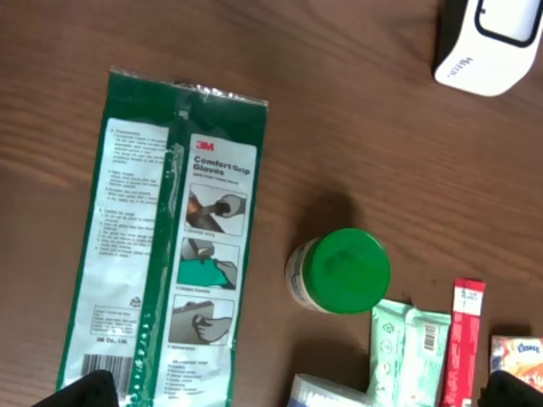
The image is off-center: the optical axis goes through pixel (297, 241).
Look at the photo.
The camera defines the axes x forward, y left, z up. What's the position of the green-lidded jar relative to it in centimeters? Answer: 33.1, -3.0, -2.0
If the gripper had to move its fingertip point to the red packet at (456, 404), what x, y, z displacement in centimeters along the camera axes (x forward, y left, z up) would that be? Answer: 32.5, -15.5, -12.6
